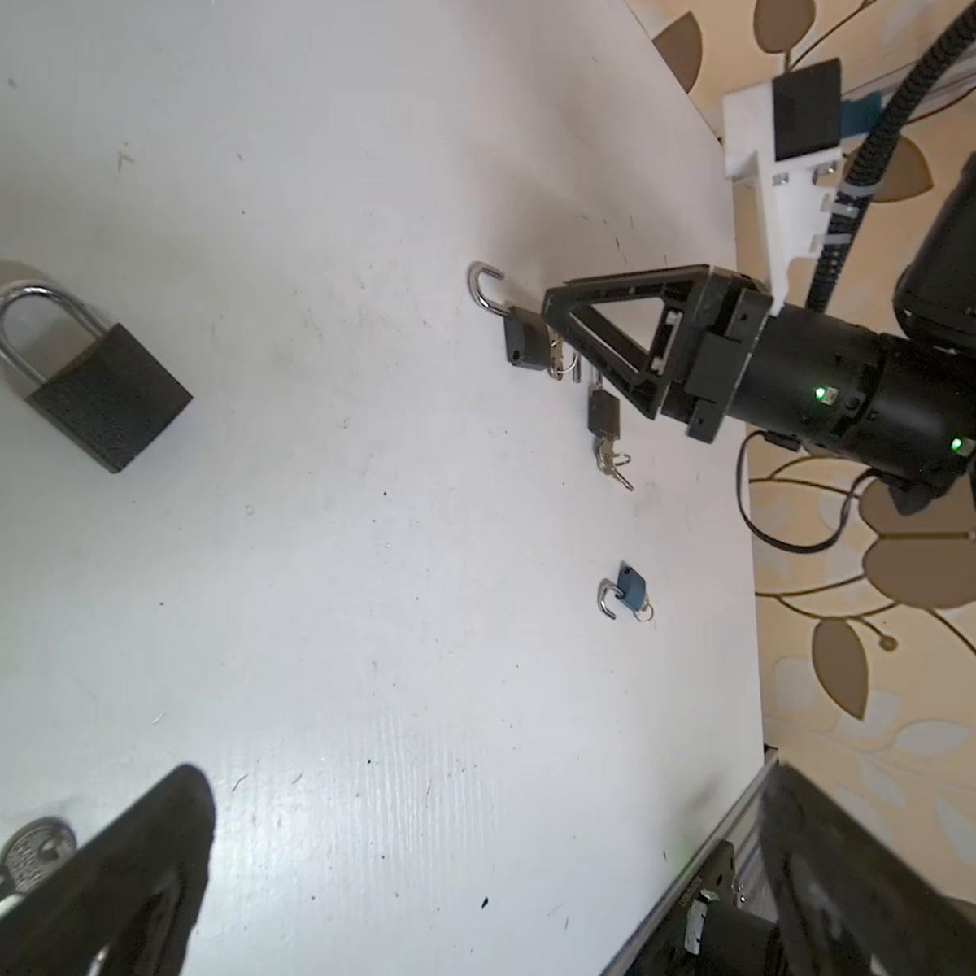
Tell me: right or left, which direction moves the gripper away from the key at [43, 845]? right
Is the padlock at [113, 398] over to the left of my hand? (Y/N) Y
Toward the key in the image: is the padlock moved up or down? down
